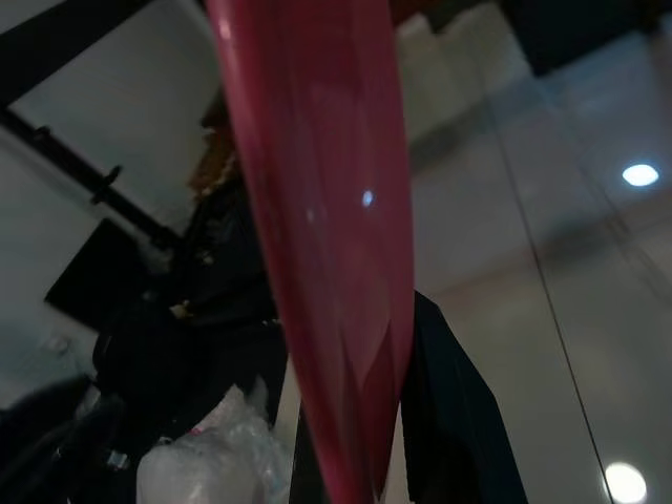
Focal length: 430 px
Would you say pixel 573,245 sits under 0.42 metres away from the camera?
No.

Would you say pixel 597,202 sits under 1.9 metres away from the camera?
Yes.

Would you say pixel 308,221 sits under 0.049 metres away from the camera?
No.

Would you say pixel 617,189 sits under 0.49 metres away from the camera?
No.

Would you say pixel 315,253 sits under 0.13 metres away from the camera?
Yes.

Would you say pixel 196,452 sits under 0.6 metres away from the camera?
No.

